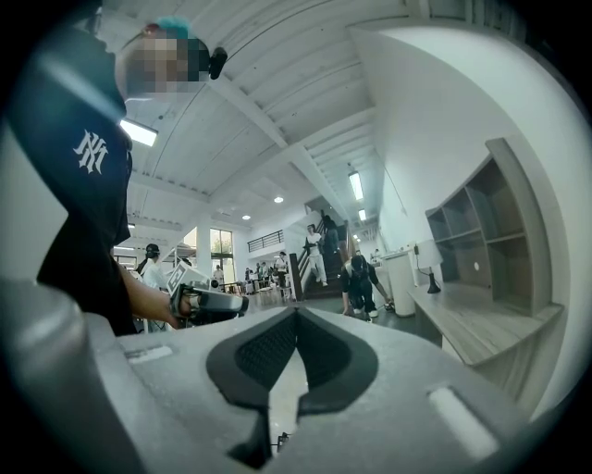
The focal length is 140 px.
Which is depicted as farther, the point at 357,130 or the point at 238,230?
the point at 238,230

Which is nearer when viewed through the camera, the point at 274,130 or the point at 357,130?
the point at 274,130

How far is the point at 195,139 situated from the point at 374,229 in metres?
5.036

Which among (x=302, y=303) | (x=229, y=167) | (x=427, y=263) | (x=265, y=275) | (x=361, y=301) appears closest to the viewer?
(x=427, y=263)

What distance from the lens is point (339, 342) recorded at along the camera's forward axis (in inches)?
2.48

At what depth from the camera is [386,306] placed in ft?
5.765

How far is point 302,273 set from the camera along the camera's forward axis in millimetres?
3913

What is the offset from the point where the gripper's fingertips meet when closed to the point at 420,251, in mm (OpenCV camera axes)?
(829, 43, 656)

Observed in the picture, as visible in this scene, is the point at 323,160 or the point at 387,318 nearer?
the point at 387,318

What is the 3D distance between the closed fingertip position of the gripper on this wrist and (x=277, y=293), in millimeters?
4150

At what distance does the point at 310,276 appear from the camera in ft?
12.858

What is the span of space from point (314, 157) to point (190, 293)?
2.659 meters

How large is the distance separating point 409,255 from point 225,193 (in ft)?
9.985

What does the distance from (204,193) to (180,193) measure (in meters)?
0.524

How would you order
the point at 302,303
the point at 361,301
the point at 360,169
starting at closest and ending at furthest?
the point at 361,301 → the point at 360,169 → the point at 302,303

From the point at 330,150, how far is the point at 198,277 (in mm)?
2624

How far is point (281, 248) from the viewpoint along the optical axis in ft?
14.047

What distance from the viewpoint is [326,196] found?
342.0 centimetres

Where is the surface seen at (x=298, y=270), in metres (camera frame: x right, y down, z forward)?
(0.014, 0.929, 3.794)

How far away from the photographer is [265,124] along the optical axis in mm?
1330

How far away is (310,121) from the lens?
5.189ft

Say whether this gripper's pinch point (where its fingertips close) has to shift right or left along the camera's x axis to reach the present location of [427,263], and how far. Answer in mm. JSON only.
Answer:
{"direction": "right", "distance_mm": 838}

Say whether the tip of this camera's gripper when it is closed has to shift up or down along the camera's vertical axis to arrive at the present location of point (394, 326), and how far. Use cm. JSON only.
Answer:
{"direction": "down", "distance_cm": 91.2}

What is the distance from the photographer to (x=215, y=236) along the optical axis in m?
4.124

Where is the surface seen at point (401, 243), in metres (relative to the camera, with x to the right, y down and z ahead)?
(2.117, 0.140, 2.471)

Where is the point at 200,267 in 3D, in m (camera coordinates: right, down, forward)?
(-2.018, 0.621, 2.531)

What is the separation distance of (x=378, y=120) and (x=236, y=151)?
208.7cm
